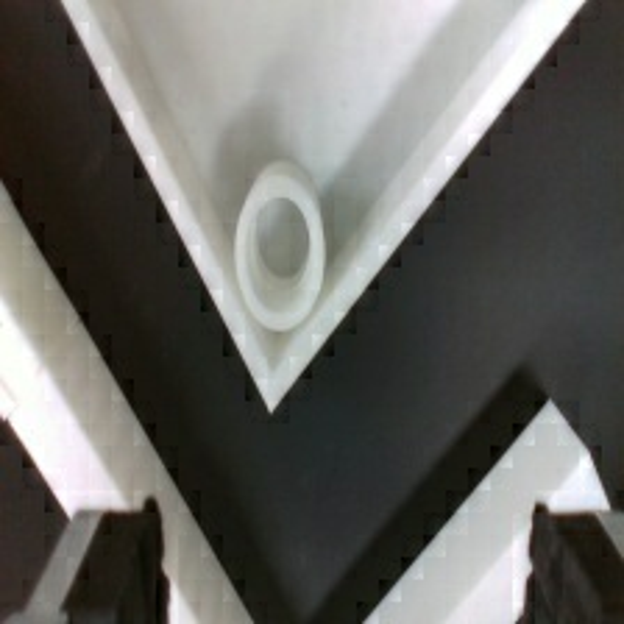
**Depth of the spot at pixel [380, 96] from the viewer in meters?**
It's roughly 0.177 m from the lens.

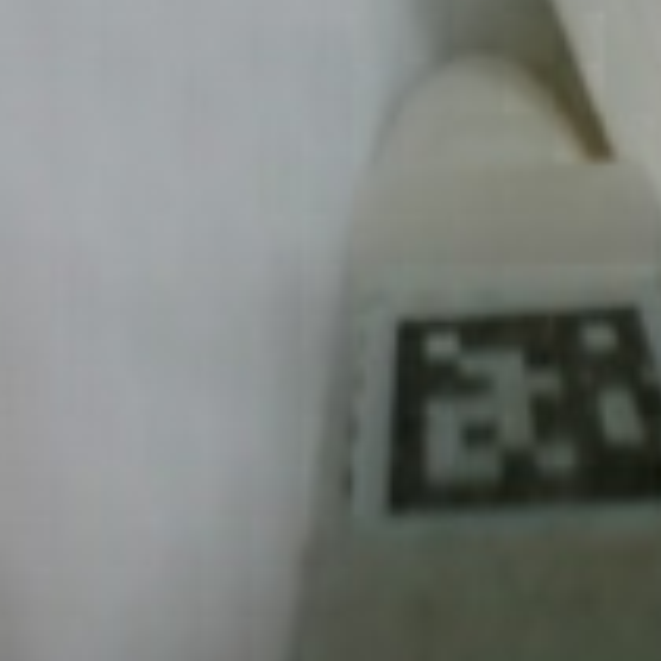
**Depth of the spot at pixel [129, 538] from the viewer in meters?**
It's roughly 0.143 m from the lens.

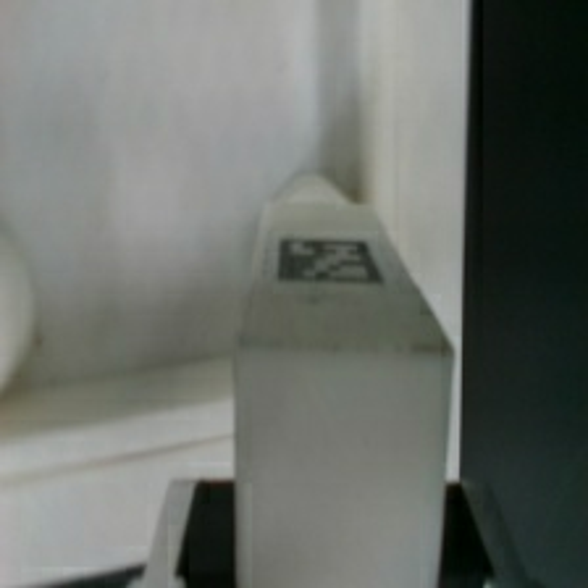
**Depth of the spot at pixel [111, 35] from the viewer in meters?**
It's roughly 0.138 m from the lens.

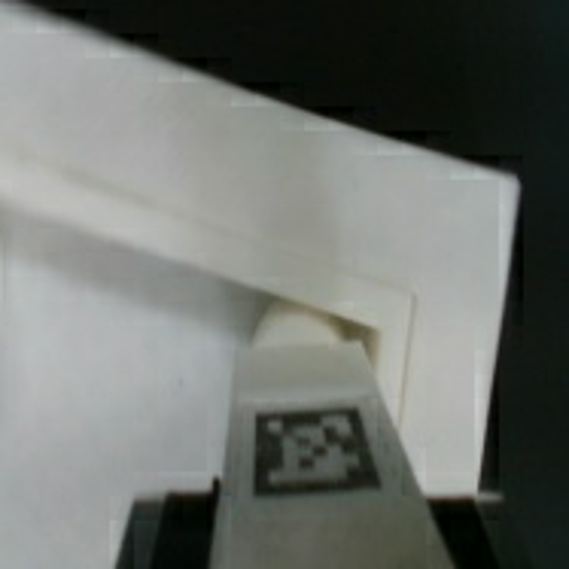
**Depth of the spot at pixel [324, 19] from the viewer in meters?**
It's roughly 0.143 m from the lens.

